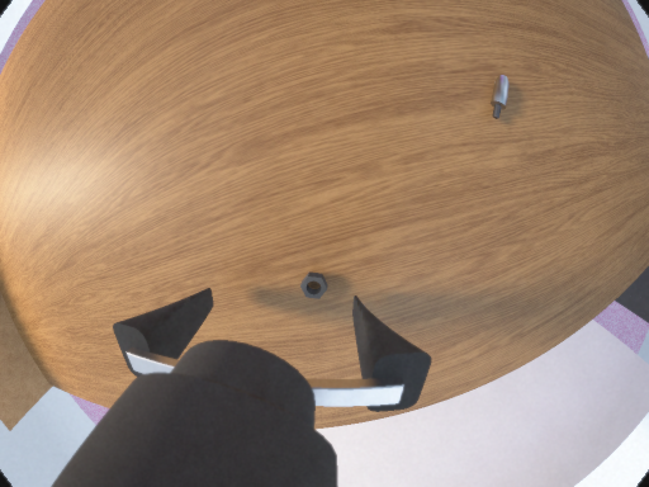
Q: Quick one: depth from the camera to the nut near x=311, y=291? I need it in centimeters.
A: 17.1 centimeters.
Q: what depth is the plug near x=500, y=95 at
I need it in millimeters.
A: 120 millimeters.
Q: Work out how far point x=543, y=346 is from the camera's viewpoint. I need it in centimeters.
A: 18.9 centimeters.
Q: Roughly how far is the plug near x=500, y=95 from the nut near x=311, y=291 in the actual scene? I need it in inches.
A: 7.8 inches.
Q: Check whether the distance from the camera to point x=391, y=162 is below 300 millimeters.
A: Yes.
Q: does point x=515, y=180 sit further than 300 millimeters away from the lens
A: No.
